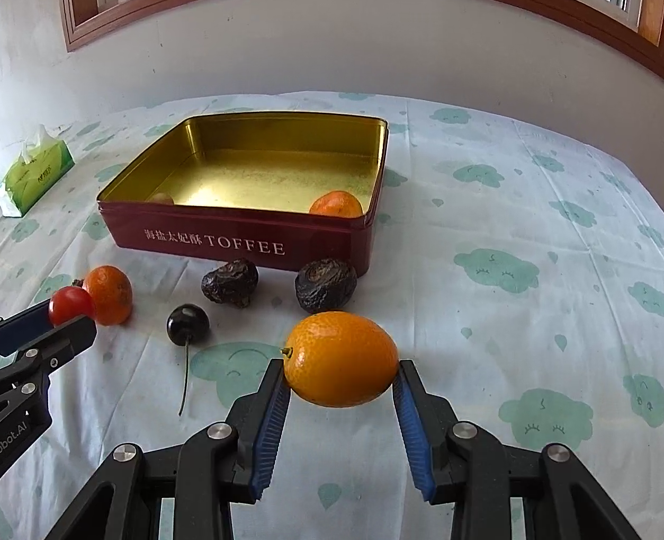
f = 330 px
Q: The spot at (x=551, y=463) is how far from the camera? No need to be exact.
A: Roughly 2 inches.
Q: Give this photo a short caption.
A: Robot gripper holding an orange fruit
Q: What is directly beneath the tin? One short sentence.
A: The tin is on a pale tablecloth with green clouds.
Q: what is distance of the orange kumquat located at (x=341, y=366) to the camera
No need to be exact.
A: Looks like 4 inches.
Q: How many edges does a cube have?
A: 12 edges
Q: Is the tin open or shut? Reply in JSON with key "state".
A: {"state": "open"}
Q: distance camera the table located at (x=581, y=265)
No need to be exact.
A: Roughly 9 inches from the viewpoint.
Q: If I'm looking through this camera, how far away is the spot at (x=575, y=386)? No need to be exact.
A: Estimated at 6 inches.
